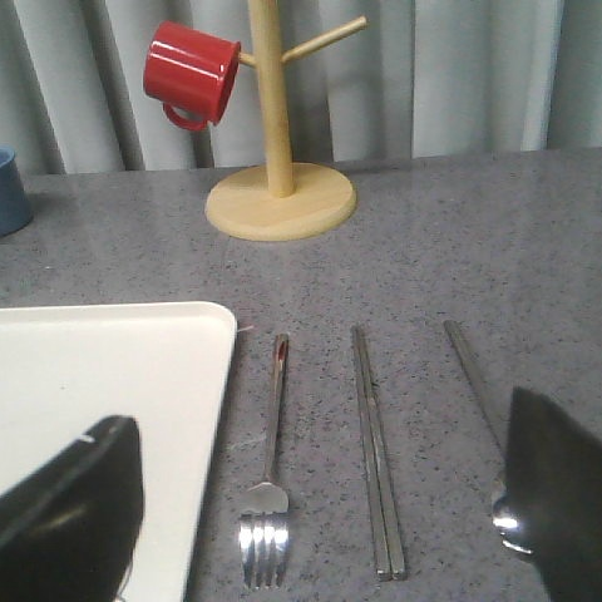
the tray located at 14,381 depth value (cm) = 41.8
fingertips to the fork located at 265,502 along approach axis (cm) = 17.2
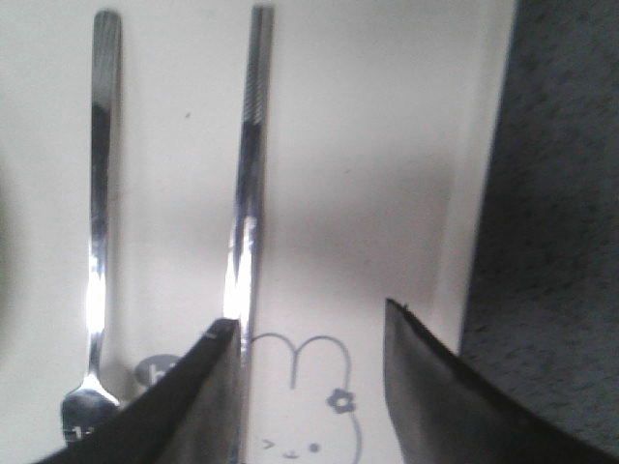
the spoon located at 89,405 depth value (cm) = 18.7
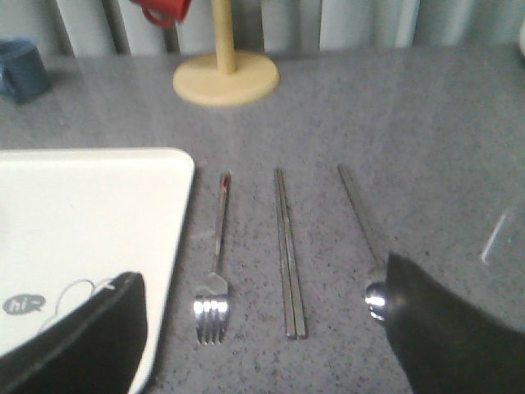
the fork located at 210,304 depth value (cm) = 30.9
